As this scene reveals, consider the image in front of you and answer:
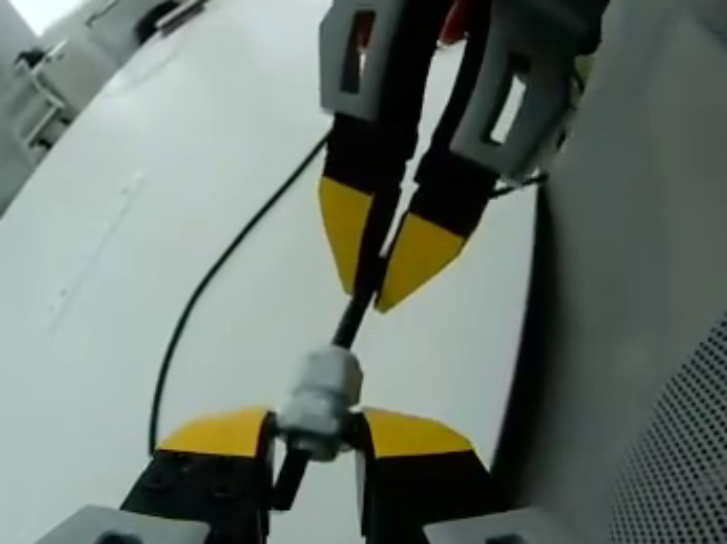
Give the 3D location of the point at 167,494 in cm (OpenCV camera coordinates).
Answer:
(-3.3, 4.1, 6.7)

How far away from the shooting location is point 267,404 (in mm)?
344

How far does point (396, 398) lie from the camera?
313 millimetres

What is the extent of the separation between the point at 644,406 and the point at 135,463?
416 millimetres

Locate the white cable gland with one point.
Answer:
(320, 393)

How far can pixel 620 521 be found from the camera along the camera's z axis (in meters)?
0.21

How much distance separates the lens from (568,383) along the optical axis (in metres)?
0.28

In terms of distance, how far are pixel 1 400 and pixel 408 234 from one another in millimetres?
662

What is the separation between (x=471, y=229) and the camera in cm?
12.7

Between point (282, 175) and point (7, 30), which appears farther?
point (7, 30)

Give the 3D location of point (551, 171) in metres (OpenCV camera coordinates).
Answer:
(0.170, -0.085, 0.366)

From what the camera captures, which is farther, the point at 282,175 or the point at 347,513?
the point at 282,175

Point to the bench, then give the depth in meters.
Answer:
(118, 250), 0.546 meters

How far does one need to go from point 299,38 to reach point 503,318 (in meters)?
0.63

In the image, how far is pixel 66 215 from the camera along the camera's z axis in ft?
2.24

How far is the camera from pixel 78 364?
451 mm

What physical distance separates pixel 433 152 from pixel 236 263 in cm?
36.1

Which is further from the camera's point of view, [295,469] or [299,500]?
[299,500]

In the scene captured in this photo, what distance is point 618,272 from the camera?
0.30 meters
